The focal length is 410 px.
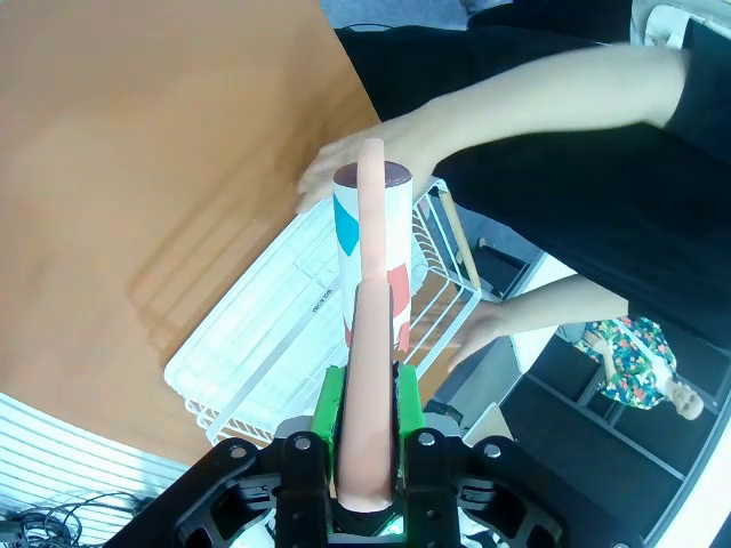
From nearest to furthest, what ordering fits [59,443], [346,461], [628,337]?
[346,461], [59,443], [628,337]

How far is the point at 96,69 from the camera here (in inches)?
11.70

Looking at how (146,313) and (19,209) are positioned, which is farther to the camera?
(146,313)

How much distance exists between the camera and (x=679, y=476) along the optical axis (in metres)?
3.207

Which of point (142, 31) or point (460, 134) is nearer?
point (142, 31)

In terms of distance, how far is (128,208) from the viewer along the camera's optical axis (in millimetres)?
386

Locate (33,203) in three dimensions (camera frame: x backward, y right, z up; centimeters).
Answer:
(-30.8, -32.4, 7.6)

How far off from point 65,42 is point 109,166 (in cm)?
13.8

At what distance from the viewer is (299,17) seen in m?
0.409

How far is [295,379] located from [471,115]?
0.504 m

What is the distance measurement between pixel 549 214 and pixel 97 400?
65.2cm

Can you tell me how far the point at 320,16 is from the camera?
1.393 ft

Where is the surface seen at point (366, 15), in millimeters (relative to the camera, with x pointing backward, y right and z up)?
(-1342, 6, 1002)

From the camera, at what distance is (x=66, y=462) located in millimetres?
525

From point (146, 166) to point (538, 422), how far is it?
5.088m

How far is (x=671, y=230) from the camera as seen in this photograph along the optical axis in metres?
0.399

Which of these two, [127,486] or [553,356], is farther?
[553,356]

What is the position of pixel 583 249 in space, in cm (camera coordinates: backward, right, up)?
(-52.0, 30.3, 4.4)

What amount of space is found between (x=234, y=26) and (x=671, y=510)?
4902mm

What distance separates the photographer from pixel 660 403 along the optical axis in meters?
3.827

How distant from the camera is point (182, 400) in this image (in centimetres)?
54.1

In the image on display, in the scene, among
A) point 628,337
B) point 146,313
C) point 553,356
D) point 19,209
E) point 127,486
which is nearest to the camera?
point 19,209

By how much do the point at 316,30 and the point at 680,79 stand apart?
0.422 m
